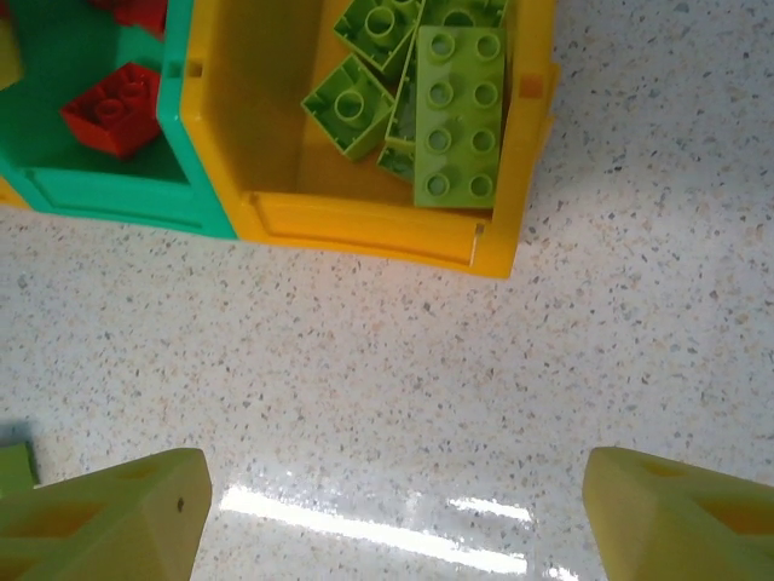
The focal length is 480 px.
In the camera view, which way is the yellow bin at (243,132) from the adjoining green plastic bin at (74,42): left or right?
right

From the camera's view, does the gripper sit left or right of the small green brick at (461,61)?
left

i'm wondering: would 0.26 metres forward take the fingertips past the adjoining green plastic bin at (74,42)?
yep

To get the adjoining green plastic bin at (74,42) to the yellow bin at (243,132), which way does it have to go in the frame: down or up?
down

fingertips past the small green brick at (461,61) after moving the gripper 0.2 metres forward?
yep

